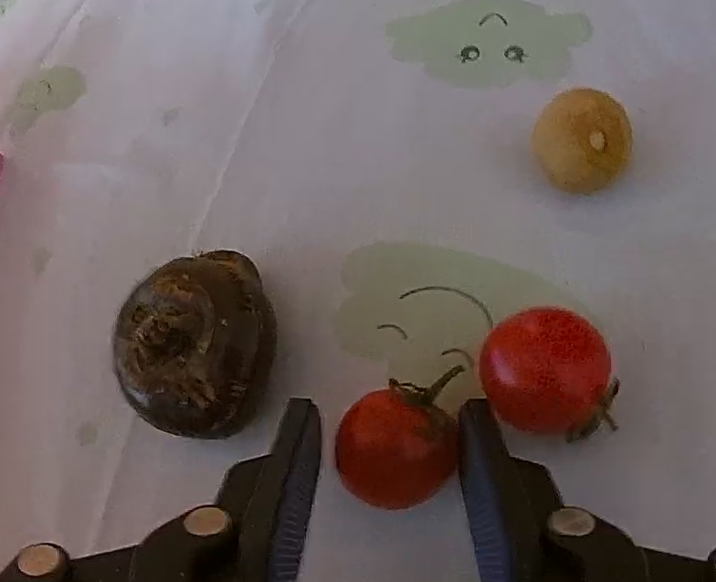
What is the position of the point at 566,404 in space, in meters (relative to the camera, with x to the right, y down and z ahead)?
(0.042, 0.023, 0.108)

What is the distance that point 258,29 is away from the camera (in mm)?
202

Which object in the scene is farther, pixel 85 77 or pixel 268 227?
pixel 85 77

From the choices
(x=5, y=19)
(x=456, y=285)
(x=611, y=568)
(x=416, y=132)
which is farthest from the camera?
(x=5, y=19)

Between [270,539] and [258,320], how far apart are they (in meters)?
0.06

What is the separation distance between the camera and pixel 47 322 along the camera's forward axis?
0.584ft

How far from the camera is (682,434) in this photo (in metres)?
0.11

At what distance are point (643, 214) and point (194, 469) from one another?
13.6 centimetres

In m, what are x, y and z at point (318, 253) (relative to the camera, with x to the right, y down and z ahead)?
(-0.011, -0.010, 0.156)

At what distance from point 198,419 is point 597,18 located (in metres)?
0.17

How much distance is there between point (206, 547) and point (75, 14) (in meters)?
0.31

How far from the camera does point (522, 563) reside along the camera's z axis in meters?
0.07

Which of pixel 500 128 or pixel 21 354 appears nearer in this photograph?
pixel 500 128

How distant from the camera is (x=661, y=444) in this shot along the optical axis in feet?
0.36

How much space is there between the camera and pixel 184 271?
0.14 metres

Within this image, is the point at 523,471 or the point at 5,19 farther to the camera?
the point at 5,19

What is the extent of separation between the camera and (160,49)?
218mm

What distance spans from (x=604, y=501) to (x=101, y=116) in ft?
0.74

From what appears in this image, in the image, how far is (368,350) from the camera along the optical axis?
14.1 cm

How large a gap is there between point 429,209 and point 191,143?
0.300ft

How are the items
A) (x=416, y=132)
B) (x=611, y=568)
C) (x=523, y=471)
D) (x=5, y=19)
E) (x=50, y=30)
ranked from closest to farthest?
(x=611, y=568) < (x=523, y=471) < (x=416, y=132) < (x=50, y=30) < (x=5, y=19)

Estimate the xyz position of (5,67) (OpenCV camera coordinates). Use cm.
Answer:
(-21.8, -13.3, 27.5)

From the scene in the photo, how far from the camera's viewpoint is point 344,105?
173 millimetres
